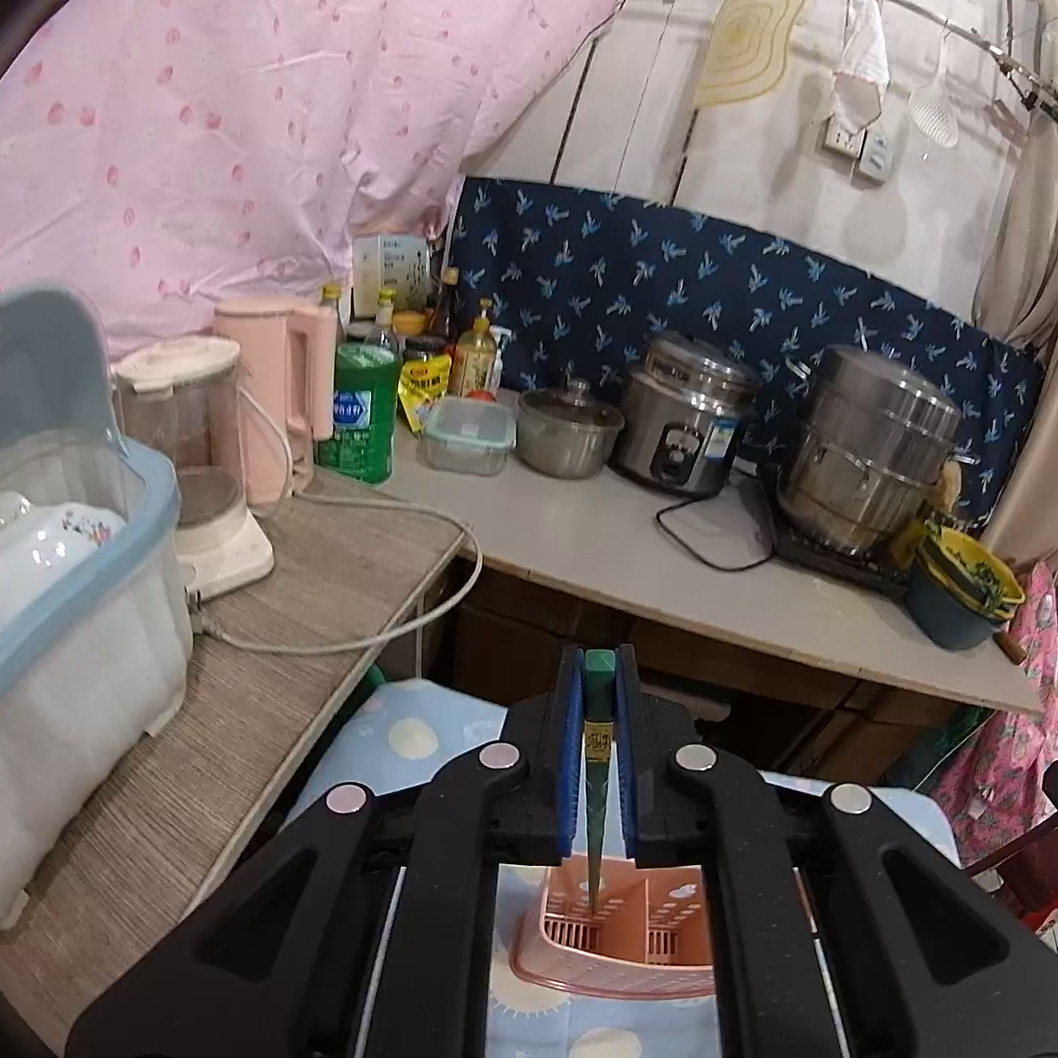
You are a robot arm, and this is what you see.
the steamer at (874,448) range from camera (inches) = 27.2
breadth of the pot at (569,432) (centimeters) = 17.2
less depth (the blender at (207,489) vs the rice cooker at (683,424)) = blender
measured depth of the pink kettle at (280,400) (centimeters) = 47.6
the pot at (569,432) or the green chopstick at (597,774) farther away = pot
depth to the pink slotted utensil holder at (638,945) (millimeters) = 219
